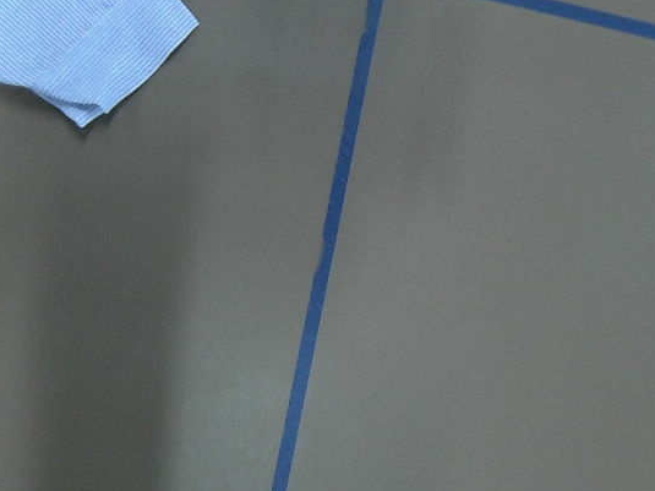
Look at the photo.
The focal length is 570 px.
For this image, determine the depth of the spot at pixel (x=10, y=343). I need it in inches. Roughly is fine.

Approximately 14 in.

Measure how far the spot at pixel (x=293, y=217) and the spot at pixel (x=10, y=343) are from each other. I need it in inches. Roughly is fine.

About 8 in, straight-line.

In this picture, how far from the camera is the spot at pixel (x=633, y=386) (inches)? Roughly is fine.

Close to 16 in.

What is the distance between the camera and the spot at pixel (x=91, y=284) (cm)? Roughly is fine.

Around 36 cm.

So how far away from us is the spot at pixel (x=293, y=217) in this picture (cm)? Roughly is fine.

Maybe 37 cm.

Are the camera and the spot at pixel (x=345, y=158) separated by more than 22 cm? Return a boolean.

True

